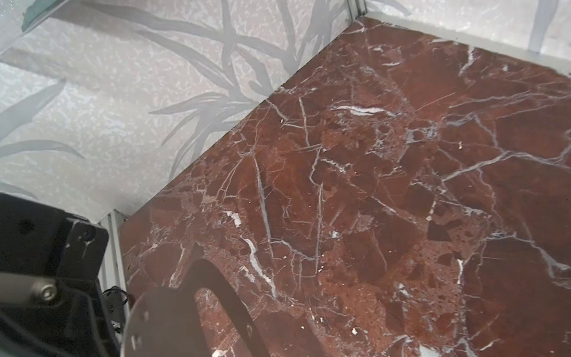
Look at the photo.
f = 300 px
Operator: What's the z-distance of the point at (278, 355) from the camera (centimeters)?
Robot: Looks like 35.5 cm.
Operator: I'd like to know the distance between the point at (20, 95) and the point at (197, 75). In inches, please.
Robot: Just about 12.2 in.
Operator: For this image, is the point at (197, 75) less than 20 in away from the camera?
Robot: nope
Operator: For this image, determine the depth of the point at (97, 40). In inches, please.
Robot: 21.9 in, roughly.
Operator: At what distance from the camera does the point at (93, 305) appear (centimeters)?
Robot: I'd say 12.6 cm.
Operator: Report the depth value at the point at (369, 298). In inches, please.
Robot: Looks like 13.7 in.
